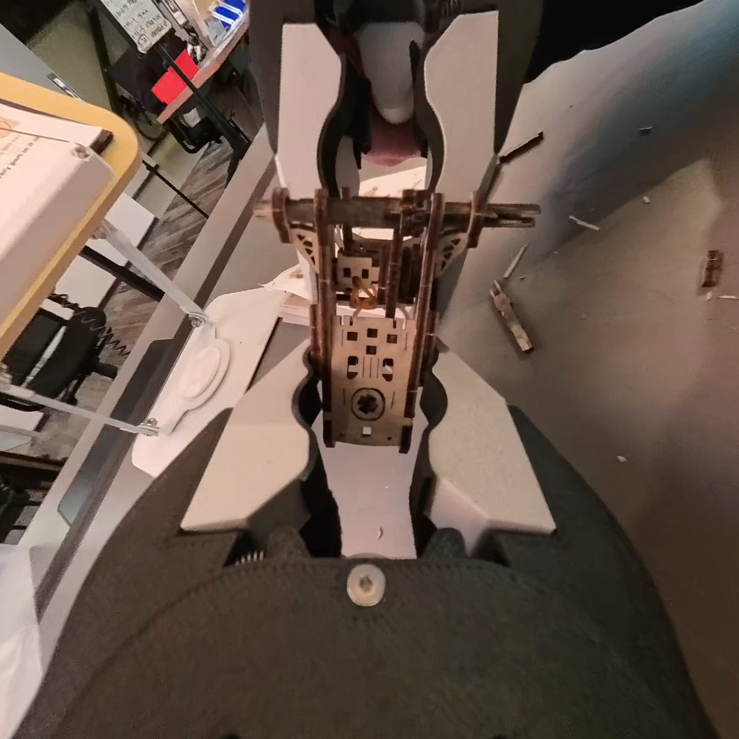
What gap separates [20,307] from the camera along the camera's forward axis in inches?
7.89

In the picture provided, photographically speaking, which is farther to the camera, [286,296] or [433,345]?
[286,296]

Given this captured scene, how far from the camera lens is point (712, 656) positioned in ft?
0.327

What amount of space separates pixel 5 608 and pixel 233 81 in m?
2.736

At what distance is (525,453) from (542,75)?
0.350m

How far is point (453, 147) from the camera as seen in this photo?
11.3 centimetres

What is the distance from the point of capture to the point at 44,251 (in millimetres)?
209

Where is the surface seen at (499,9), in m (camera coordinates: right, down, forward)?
(0.043, -0.118, 0.101)

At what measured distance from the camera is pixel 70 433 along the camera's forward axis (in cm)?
247.0

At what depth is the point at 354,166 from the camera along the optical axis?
0.159m

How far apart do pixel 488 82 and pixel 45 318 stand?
236.1 cm

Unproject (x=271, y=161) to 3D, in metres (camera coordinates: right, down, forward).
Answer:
(-0.176, -0.375, 0.558)

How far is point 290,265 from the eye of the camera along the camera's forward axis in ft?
1.182

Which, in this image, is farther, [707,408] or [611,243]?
[611,243]

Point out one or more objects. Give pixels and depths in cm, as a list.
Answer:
- wooden model (370, 348): 11.4 cm
- grey table (599, 400): 14.6 cm
- dark cross axle (400, 212): 9.7 cm

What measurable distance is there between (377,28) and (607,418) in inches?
7.46

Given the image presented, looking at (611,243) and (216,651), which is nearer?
(216,651)

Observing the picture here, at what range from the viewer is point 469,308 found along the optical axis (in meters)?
0.206
